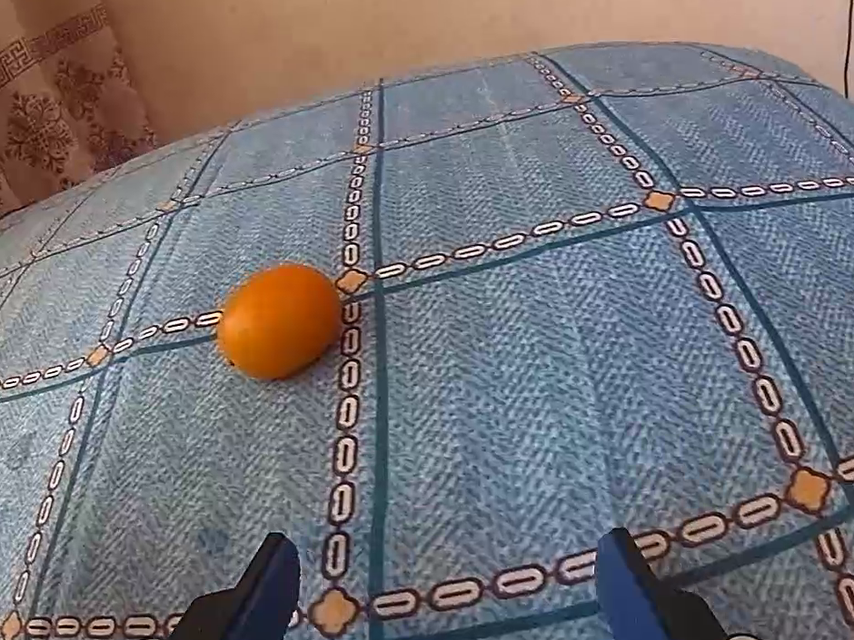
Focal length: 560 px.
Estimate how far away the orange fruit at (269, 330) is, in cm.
18.5
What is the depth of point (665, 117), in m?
0.25
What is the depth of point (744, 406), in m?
0.14
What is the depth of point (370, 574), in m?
0.14
